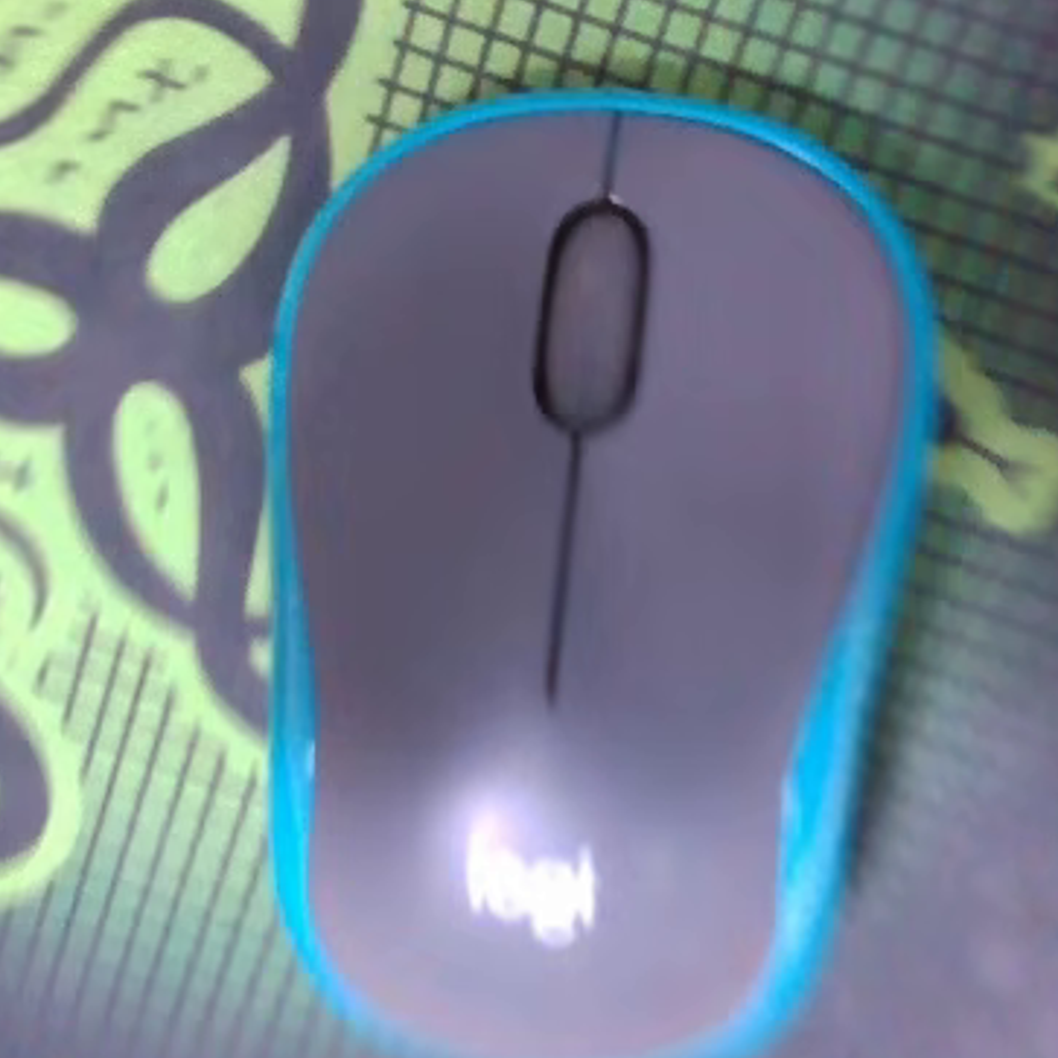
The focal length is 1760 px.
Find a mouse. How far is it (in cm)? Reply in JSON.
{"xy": [607, 403], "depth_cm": 14.8}
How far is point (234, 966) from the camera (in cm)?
19.7
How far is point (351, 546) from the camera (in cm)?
15.4
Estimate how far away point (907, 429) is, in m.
0.15
